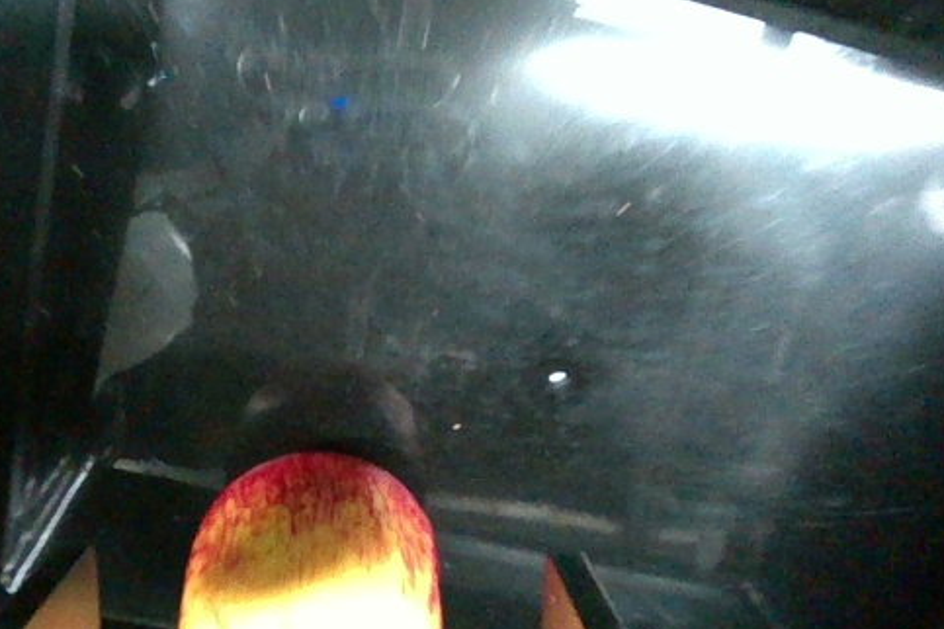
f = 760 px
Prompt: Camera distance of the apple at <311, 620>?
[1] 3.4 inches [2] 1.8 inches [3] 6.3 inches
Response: 3

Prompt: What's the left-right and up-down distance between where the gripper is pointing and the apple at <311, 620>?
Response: left 0.1 inches, down 0.2 inches

